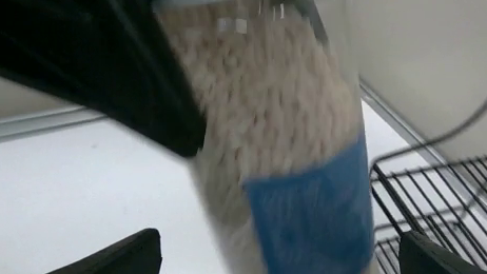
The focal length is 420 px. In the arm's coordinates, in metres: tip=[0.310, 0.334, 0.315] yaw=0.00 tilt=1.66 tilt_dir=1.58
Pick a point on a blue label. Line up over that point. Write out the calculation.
Blue label: at (313, 220)
Going straight down, the gripper lands at: (277, 239)
Gap right in the picture ≈ 0.008 m
Gap up in the picture ≈ -0.012 m (measured parallel to the ground, though from here the point appears above the landing spot)
Picture right, in the arm's axes = (cos(yaw), sin(yaw)) = (cos(0.00), sin(0.00)) = (1.000, 0.000)
Picture up, in the arm's axes = (-sin(yaw), cos(yaw)) = (0.000, 1.000)
Move = gap right × picture right + gap up × picture up = 0.008 × (1.000, 0.000) + (-0.012) × (0.000, 1.000) = (0.008, -0.012) m
Goal = tip + move = (0.310, 0.334) + (0.008, -0.012) = (0.318, 0.322) m
Distance to move = √(0.008² + (-0.012)²) = 0.014 m
Lined up before moving (within 0.02 m)? 0.014 < 0.02, so yes
